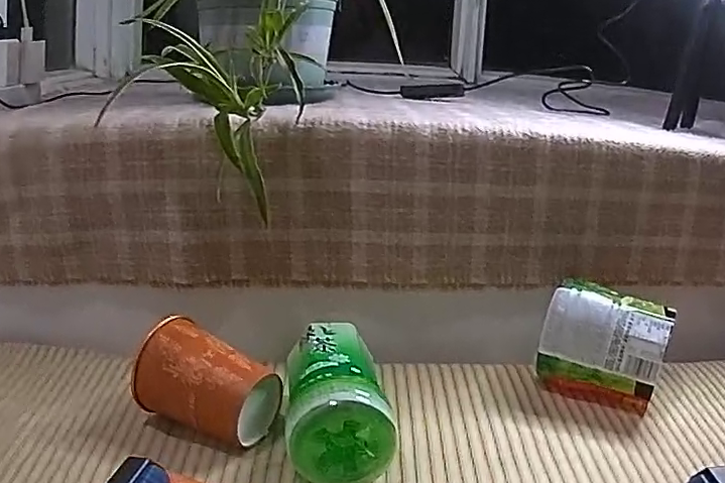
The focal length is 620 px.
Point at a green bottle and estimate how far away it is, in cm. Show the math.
Position in the image: (337, 427)
Opposite edges: (288, 406), (389, 406)
Apparent span = 389 − 288 = 101 px
Physical span ≈ 5.7 cm
Depth = focal length × physical span / apparent span = 620 × 5.7 / 101 = 35.0 cm
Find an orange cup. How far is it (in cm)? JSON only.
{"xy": [192, 380], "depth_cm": 36.6}
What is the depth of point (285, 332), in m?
0.50
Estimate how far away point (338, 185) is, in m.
0.46
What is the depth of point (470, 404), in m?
0.46
